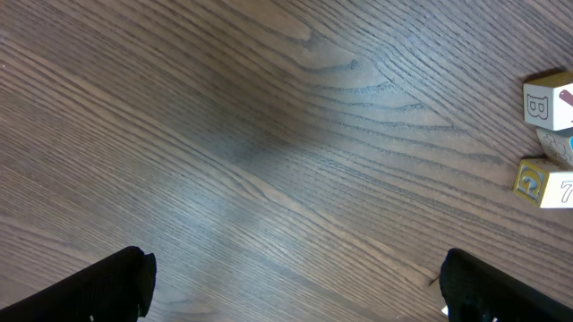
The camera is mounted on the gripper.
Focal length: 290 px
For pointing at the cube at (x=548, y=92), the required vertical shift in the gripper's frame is up.
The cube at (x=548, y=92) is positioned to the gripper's right.
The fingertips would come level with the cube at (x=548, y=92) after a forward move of 123 millimeters.
